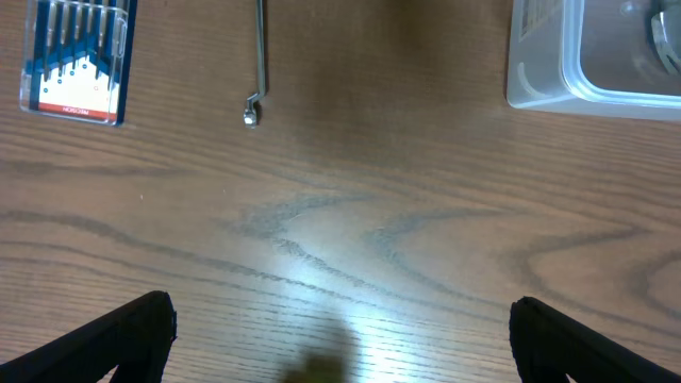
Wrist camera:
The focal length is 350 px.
**Counting objects from the left edge of the photo, would the screwdriver @ (50, 26) be counted before the thin metal key @ (251, 117)?**
yes

**To swap the screwdriver @ (50, 26) and the thin metal key @ (251, 117), which way should someone at the camera slide the thin metal key @ (251, 117), left or right?**
left

**Suppose a fan blew on the container @ (570, 35) from the side that faces away from the centre of the picture. Which way would it get pushed, left or right?**
left

